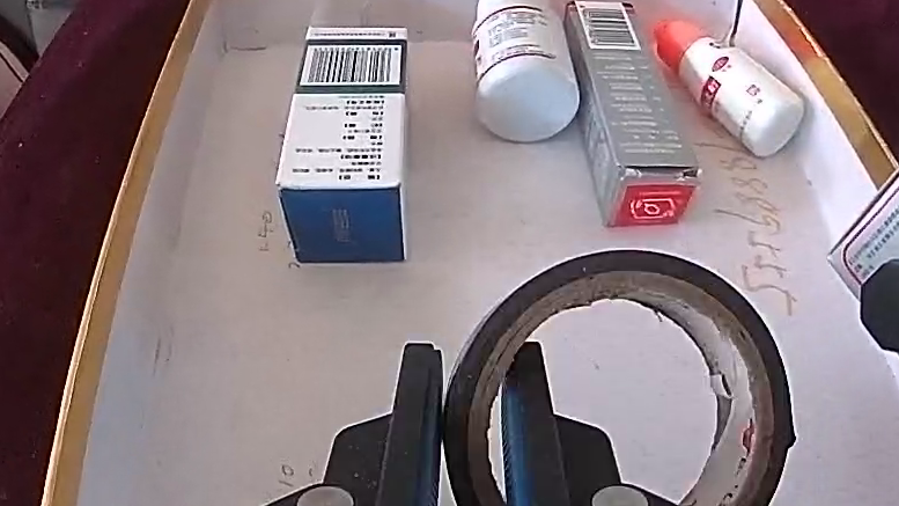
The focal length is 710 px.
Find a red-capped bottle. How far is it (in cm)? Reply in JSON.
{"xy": [732, 89], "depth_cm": 24.3}
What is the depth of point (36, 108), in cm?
25.0
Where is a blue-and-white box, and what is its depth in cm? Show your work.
Location: (344, 146)
Edge pixels: (282, 145), (406, 146)
Size in the image = √((406 − 282)² + (146 − 145)²) = 124 px
Physical size ≈ 3.6 cm
Depth = focal length × physical size ÷ size in the image = 710 × 3.6 ÷ 124 = 20.6 cm
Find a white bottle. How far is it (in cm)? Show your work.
Location: (520, 71)
Edge pixels: (473, 61), (570, 58)
Size in the image = √((570 − 473)² + (61 − 58)²) = 97 px
Physical size ≈ 3.3 cm
Depth = focal length × physical size ÷ size in the image = 710 × 3.3 ÷ 97 = 24.2 cm
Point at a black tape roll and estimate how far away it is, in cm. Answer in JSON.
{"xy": [738, 366], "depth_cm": 11.0}
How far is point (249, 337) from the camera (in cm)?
19.2
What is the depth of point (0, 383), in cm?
17.1
